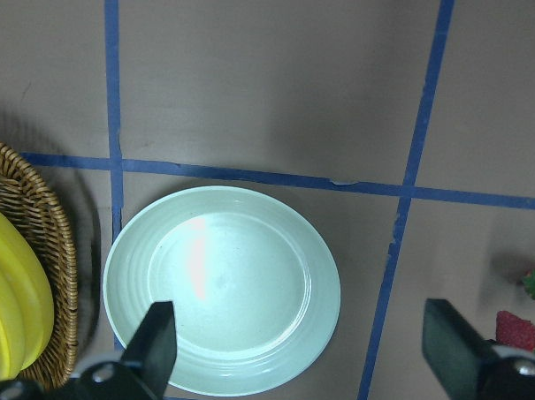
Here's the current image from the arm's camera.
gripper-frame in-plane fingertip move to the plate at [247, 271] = left by 0.034 m, down by 0.054 m
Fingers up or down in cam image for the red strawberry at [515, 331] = down
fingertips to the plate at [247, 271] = 0.200 m
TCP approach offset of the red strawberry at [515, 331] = 0.138 m
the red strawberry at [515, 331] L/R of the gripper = right
